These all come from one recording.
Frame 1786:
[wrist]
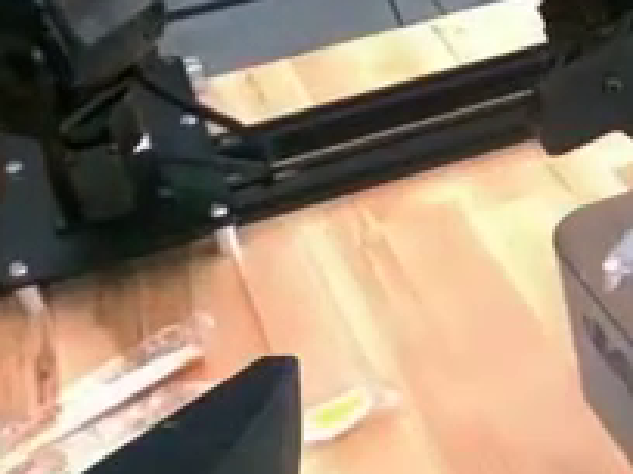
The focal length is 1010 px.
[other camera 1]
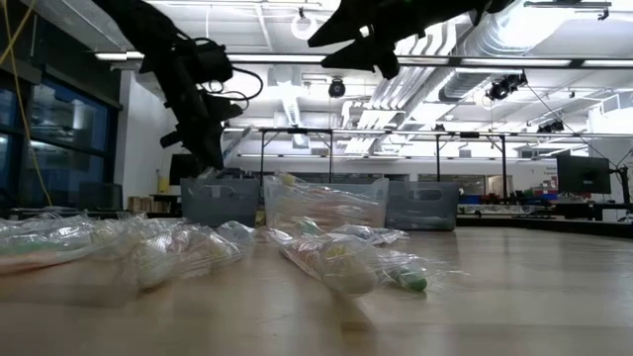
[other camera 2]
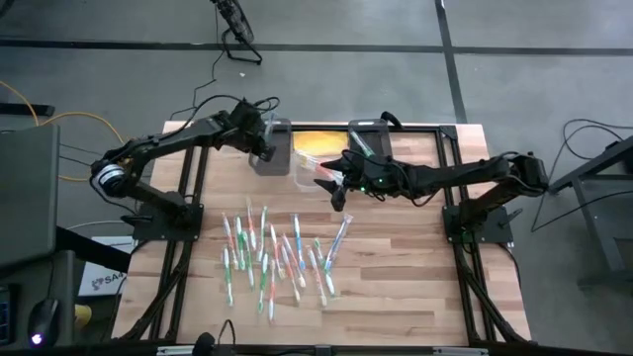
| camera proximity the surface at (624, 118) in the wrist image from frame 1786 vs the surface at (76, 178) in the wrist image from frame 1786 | The surface at (624, 118) in the wrist image from frame 1786 |
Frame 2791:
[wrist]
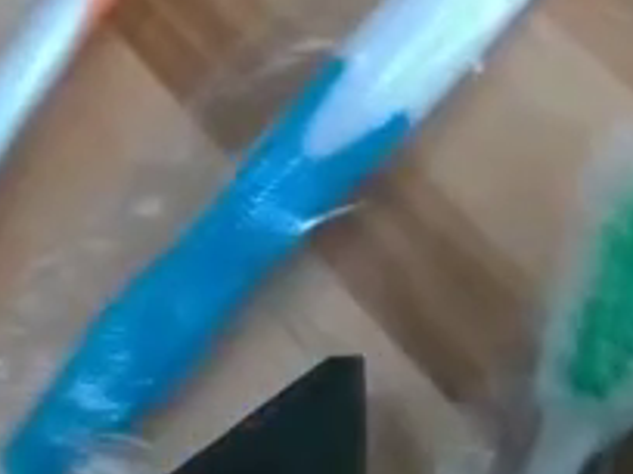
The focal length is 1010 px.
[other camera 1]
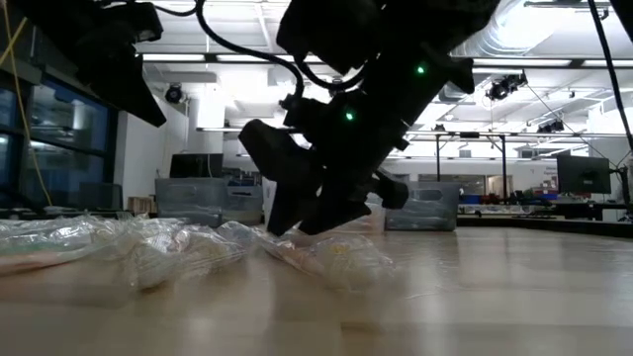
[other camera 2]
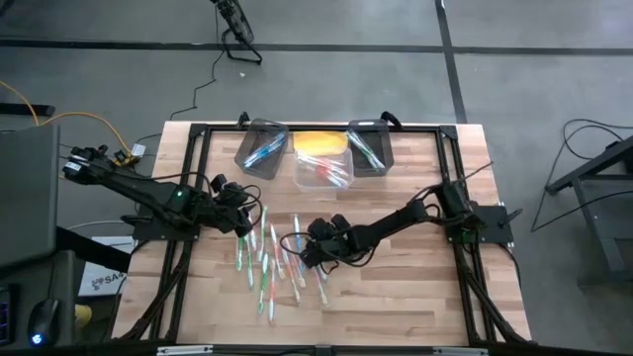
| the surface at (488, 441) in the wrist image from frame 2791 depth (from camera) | 111 mm |
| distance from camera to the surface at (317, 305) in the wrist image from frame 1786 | 510 mm |
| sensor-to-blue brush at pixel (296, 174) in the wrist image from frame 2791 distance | 122 mm |
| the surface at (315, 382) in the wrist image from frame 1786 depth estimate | 469 mm |
